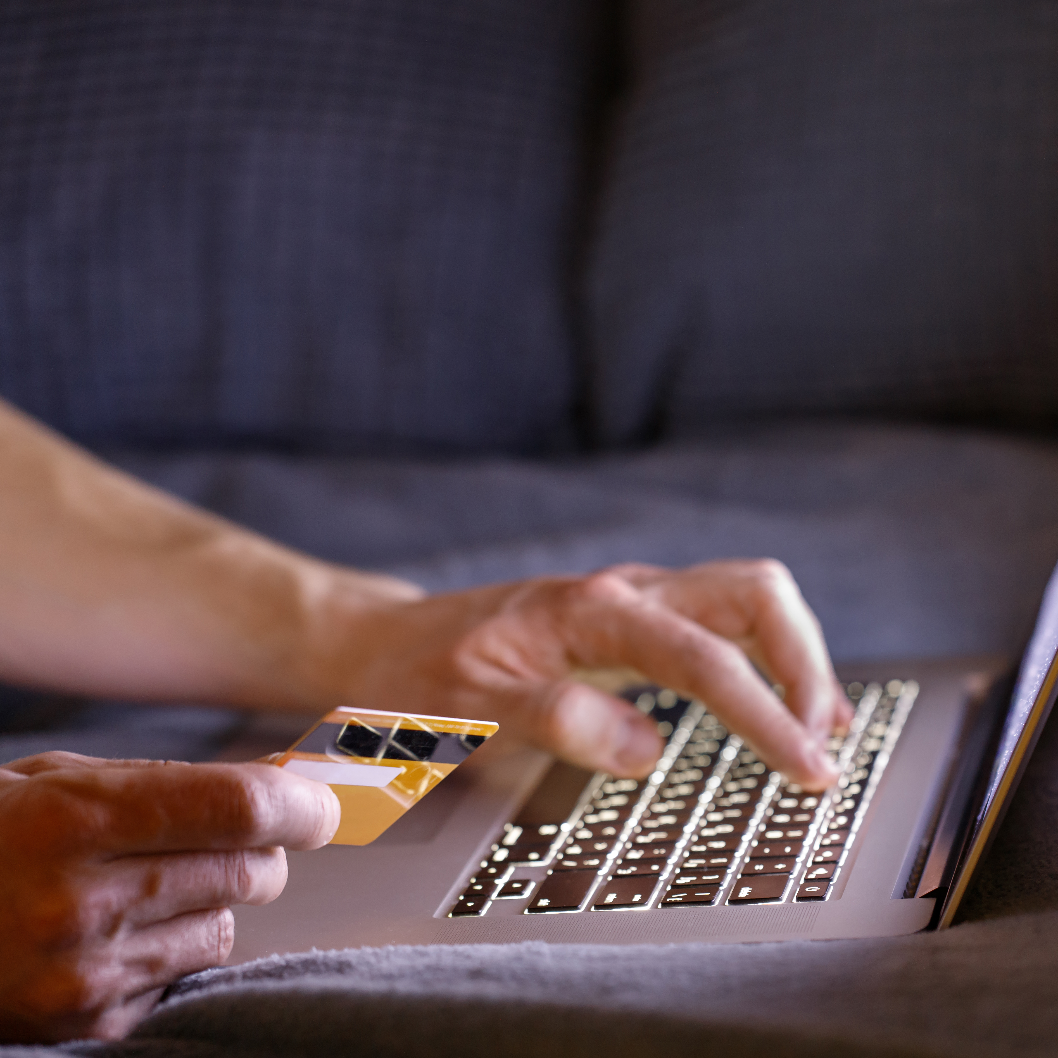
The laptop keyboard at pixel (696, 822) or the orange credit card at pixel (381, 762): which one is nearer the camera? The orange credit card.
The point at (1050, 836) or the point at (883, 522): which one is nearer the camera? The point at (1050, 836).
The point at (237, 846) or the point at (818, 537): which one is nearer the camera? The point at (237, 846).
